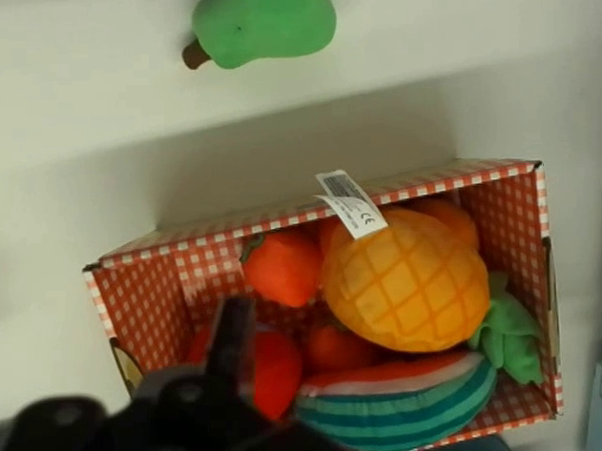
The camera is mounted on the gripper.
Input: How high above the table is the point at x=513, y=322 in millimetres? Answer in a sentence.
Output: Its height is 109 mm.
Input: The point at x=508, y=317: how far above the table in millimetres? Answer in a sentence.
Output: It's 108 mm up.
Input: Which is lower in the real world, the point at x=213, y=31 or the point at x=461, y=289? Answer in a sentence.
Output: The point at x=213, y=31 is lower.
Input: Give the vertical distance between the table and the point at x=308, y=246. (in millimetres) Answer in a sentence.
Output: It's 49 mm up.
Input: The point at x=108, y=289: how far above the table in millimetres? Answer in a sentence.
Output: Its height is 89 mm.
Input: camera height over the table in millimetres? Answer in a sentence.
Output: It's 465 mm up.
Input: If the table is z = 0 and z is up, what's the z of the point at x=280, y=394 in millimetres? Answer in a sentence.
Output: It's 78 mm up.
